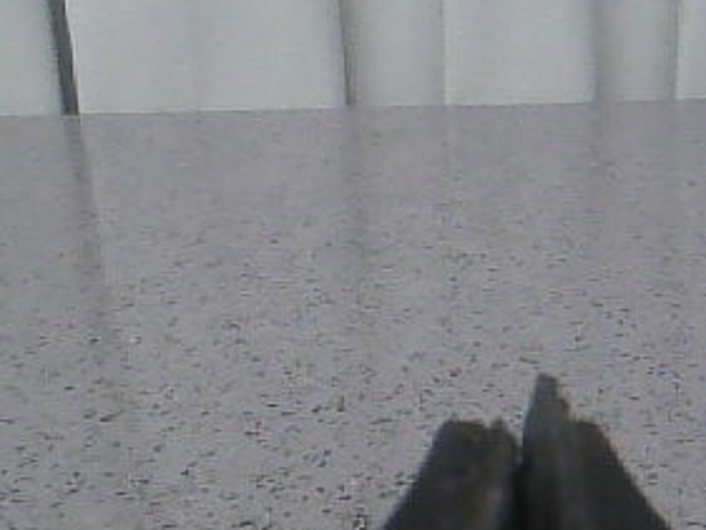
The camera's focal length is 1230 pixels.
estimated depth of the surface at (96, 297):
18.1 inches.
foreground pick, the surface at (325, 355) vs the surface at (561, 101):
The surface at (325, 355).
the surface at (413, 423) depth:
13.7 inches.
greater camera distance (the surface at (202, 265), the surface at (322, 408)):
The surface at (202, 265).
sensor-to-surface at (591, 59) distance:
27.3 inches.
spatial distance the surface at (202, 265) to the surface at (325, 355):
4.1 inches.
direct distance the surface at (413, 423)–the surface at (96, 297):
6.2 inches.
